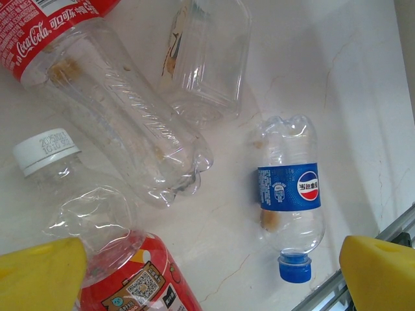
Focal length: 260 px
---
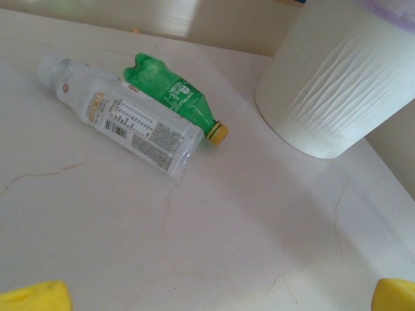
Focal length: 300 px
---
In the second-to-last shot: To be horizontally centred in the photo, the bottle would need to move left.
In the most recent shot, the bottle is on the left.
